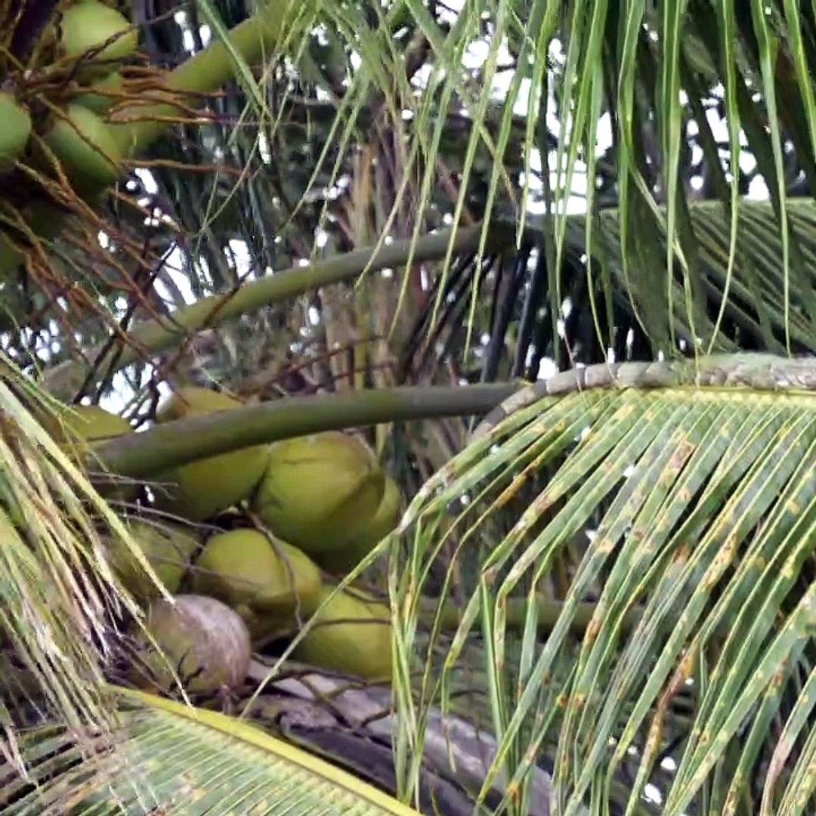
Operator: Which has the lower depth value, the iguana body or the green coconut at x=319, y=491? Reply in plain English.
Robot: The iguana body is the nearer one.
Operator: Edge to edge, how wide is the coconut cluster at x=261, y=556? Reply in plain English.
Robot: About 0.50 m.
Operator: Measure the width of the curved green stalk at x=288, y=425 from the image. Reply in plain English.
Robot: I'd estimate 0.06 m.
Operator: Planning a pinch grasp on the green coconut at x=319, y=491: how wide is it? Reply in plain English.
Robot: 0.20 m, roughly.
